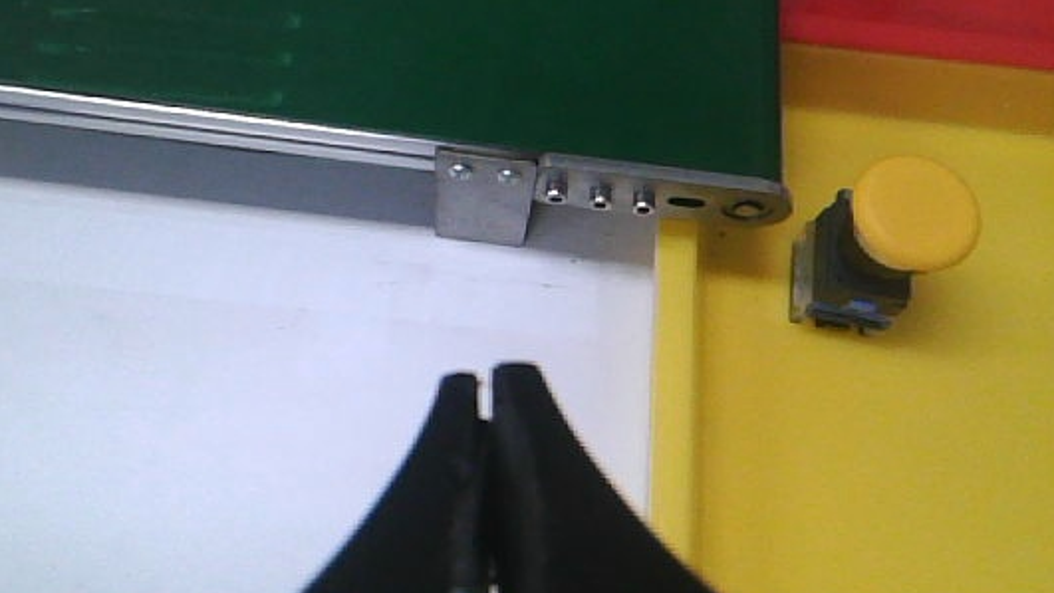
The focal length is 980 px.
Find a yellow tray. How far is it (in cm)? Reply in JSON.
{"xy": [900, 498], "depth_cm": 33.1}
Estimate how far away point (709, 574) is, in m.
0.320
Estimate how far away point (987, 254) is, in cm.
37.3
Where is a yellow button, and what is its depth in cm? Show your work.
Pixel: (918, 223)
Endpoints: (854, 214), (979, 214)
Span in pixels = 979 - 854 = 125 px
Actual span: about 3.7 cm
Depth = focal length * actual span / span in pixels = 980 * 3.7 / 125 = 29.0 cm
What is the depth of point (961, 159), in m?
0.391
